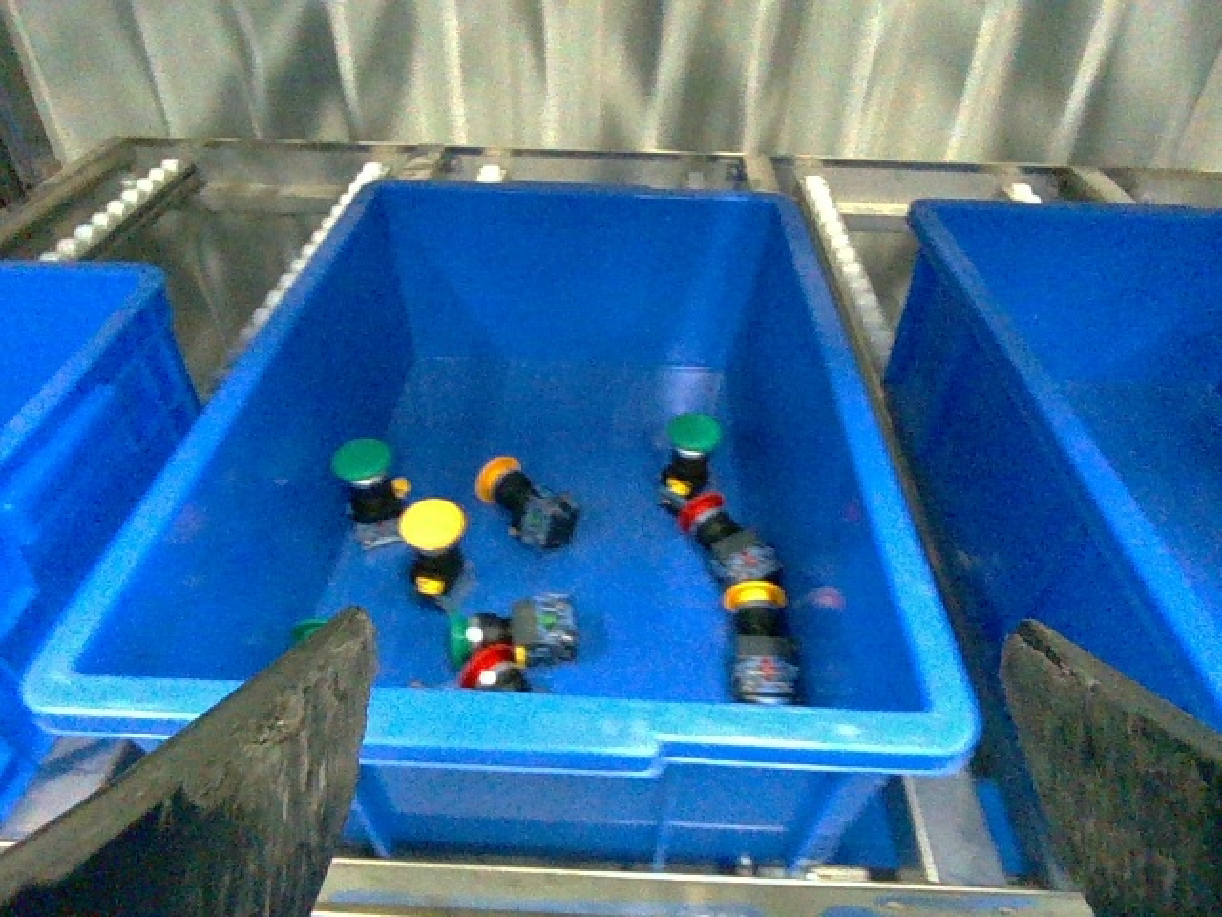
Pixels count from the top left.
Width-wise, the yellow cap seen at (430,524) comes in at 1.6 inches.
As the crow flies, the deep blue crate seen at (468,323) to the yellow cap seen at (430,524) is 12.1 inches.
